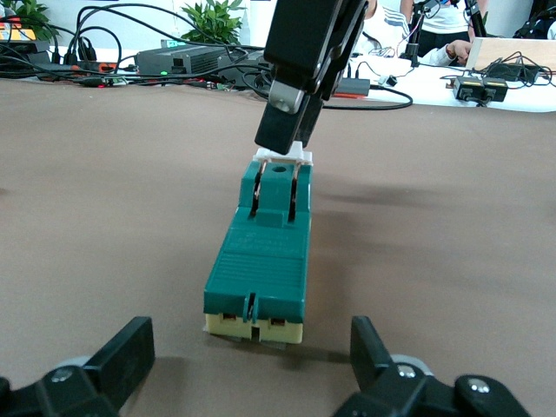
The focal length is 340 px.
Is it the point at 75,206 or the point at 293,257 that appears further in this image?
the point at 75,206

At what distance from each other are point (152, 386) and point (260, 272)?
6.3cm

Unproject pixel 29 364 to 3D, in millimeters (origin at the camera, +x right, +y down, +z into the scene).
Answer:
(-107, 65, 142)

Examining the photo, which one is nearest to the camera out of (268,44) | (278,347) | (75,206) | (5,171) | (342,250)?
(278,347)

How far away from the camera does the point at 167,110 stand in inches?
19.63

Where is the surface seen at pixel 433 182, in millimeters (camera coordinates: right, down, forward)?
(141, -27, 310)

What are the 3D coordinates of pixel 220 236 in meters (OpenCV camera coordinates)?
(-0.040, 0.016, 0.226)

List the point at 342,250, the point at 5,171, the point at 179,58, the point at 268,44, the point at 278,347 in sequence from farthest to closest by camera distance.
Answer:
the point at 179,58 > the point at 5,171 > the point at 342,250 > the point at 268,44 > the point at 278,347

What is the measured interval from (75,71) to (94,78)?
8.3cm

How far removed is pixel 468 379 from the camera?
0.334 feet

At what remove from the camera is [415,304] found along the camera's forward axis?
0.583 feet

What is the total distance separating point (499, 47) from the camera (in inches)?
38.83

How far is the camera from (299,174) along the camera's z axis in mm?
207

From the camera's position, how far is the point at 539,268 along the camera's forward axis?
8.10 inches

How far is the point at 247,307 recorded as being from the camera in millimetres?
141

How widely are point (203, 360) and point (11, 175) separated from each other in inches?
10.78

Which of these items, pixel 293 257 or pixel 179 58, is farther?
pixel 179 58

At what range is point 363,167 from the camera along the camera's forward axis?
1.103ft

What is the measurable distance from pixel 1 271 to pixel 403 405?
21.7 cm

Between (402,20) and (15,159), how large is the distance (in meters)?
1.615

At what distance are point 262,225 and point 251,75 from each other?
1.704 ft

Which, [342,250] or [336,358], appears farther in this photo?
[342,250]

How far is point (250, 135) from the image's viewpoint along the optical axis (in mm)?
413
